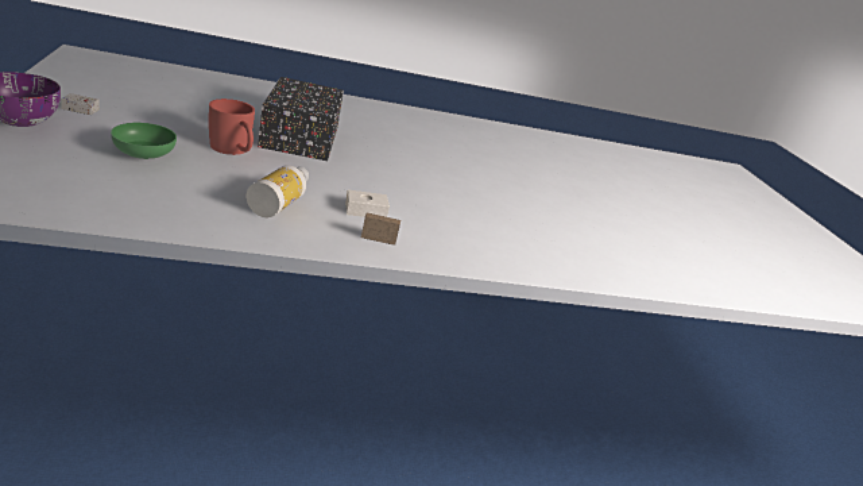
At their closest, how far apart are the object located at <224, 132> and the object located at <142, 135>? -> Approx. 6.8 cm
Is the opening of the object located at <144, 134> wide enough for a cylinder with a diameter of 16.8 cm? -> No
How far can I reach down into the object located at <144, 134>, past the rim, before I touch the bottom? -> Approx. 2.9 cm
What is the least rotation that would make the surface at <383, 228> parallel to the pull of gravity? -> Approx. 1°
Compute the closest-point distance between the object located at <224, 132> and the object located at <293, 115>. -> Approx. 1.6 cm
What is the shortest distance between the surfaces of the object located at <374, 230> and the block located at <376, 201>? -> Approx. 6.2 cm
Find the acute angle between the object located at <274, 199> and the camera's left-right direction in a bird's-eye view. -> Approx. 73°
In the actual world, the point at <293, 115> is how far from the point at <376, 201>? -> Approx. 27.6 cm
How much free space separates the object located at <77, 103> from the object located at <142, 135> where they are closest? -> Approx. 13.5 cm
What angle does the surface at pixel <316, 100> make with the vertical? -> Approx. 90°
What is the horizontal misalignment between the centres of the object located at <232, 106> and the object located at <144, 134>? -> Approx. 16.1 cm
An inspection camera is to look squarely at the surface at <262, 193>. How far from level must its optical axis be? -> Approx. 0°
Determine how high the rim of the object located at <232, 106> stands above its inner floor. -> Approx. 7.8 cm
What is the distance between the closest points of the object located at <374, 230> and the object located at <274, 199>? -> Approx. 12.4 cm
